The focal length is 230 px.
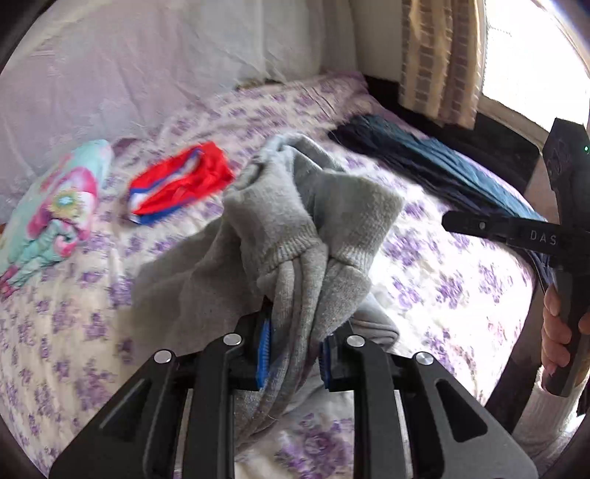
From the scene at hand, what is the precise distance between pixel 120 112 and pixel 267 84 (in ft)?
1.729

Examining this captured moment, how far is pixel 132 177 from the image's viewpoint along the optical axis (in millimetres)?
492

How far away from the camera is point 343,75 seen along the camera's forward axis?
2.376 ft

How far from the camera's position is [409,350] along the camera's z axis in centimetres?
19.7

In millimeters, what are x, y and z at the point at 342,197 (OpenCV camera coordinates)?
(26, -23, 113)

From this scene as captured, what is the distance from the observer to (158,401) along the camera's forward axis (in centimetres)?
4.6

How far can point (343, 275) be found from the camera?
98 mm

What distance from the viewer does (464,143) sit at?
2.133 ft

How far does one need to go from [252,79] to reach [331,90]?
11.25 inches

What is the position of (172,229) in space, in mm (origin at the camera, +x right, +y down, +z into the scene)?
(-207, -21, 348)

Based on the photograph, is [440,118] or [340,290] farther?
[440,118]

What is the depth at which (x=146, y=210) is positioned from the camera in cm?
34.3

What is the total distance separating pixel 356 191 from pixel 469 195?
0.423 m

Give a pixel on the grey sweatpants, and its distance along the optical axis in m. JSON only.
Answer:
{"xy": [295, 235], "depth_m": 0.106}

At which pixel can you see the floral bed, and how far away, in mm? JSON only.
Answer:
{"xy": [423, 258], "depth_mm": 289}

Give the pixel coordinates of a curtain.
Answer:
(438, 55)

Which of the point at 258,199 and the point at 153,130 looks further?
the point at 153,130

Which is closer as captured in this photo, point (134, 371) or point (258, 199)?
point (258, 199)

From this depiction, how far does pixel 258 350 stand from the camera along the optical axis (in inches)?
3.08
